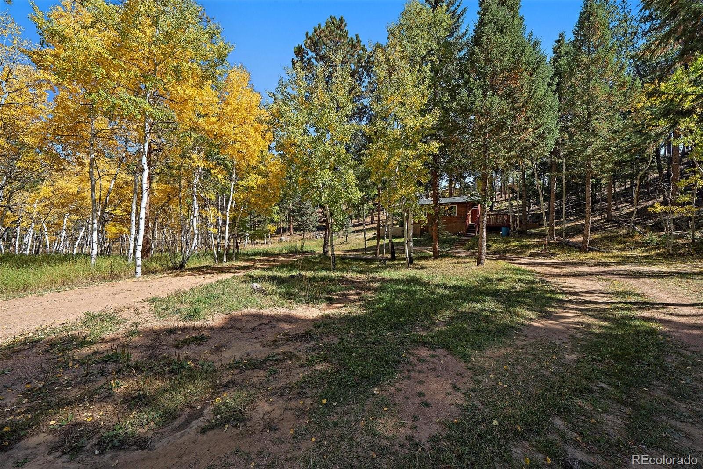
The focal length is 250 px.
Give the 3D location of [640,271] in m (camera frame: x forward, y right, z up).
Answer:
(11.63, 13.43, -1.72)

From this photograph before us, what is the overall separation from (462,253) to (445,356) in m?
15.9

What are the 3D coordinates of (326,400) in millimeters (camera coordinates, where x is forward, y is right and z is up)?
(3627, -359, -2394)

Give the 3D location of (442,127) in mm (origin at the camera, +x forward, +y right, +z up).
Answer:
(14125, 5139, 6006)

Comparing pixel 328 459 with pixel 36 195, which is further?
pixel 36 195

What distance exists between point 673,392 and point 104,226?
32377 millimetres

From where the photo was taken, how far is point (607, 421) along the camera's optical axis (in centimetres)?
327

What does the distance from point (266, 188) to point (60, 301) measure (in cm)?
1138

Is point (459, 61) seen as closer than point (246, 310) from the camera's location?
No

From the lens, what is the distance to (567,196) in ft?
111

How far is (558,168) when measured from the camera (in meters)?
22.6

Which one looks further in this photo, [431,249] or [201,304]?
[431,249]

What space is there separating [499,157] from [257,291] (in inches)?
527

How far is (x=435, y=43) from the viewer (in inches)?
593

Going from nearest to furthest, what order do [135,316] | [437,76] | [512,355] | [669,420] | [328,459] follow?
[328,459] → [669,420] → [512,355] → [135,316] → [437,76]

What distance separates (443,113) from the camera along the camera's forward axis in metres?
13.6

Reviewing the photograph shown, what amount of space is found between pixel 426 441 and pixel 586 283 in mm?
11600

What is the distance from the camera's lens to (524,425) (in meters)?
3.17

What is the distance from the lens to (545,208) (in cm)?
3262

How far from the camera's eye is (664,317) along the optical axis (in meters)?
6.73

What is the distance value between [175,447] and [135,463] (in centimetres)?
33

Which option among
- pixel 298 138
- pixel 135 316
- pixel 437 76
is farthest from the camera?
pixel 437 76

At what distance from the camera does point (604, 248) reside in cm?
1722
